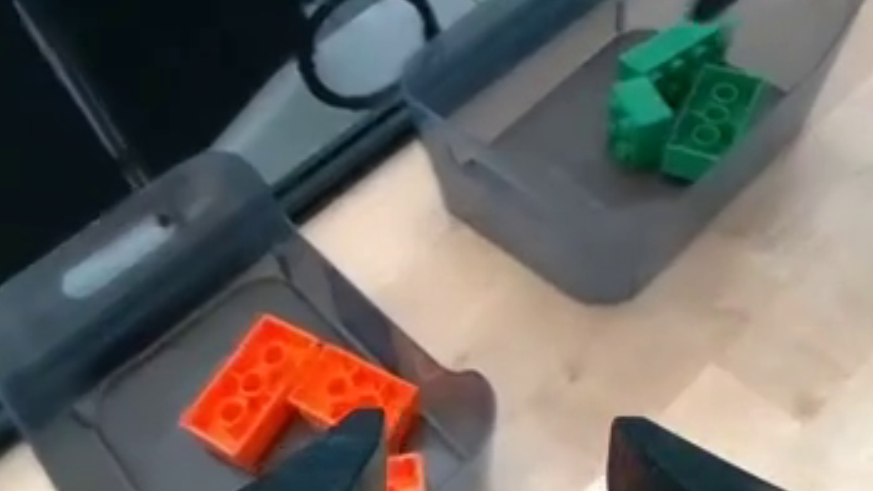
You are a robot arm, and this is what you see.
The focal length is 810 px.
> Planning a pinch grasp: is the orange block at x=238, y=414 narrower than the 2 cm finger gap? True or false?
false
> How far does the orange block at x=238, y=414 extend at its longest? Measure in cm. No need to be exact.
6 cm
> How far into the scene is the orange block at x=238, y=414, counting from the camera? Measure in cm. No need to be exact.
35 cm
